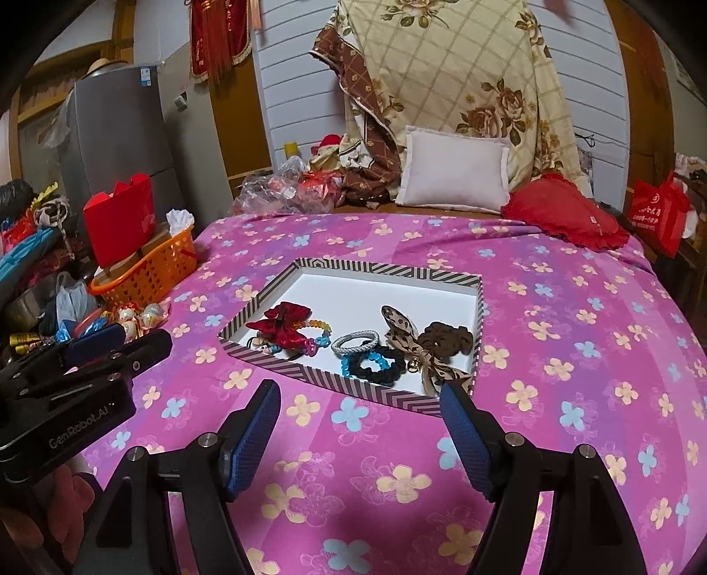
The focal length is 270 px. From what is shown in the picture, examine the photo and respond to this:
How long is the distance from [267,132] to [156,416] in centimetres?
136.9

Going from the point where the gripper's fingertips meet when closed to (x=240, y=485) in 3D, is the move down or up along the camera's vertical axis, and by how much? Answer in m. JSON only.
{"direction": "down", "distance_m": 0.018}

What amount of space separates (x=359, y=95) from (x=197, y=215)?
1.38m

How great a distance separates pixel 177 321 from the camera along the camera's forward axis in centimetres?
45.7

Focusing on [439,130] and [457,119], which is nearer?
[457,119]

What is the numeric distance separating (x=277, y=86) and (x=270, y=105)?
0.11 meters

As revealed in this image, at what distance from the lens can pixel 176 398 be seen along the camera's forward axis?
310 millimetres

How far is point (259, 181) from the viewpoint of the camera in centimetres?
91.6

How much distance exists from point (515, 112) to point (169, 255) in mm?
1231

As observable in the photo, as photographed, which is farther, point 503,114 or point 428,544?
point 503,114

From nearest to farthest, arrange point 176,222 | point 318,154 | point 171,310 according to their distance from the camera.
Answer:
point 171,310
point 176,222
point 318,154

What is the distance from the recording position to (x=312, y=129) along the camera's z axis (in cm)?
106.7

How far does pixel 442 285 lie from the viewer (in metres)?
0.41

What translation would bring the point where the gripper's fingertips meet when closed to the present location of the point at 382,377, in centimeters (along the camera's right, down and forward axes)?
(2.7, 3.1, 15.8)

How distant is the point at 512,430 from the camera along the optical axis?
0.746ft

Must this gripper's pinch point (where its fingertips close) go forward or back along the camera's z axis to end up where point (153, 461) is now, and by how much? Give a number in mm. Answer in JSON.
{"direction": "back", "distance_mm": 65}

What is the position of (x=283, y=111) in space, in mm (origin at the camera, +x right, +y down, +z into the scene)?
(-360, -1001, 1038)

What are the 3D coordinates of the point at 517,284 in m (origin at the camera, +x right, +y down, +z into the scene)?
(0.284, -0.052, 0.418)

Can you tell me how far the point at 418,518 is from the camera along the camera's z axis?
0.18 m

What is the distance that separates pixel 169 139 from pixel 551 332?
7.105 feet

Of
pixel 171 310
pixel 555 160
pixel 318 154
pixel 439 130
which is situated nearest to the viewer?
pixel 171 310

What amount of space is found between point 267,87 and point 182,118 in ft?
2.32

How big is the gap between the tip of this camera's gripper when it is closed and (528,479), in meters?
0.09

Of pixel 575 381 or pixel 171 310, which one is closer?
pixel 575 381

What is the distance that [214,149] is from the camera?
1241 millimetres

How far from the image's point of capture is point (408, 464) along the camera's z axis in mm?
223

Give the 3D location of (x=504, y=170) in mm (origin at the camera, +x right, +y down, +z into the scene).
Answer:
(555, -536, 807)
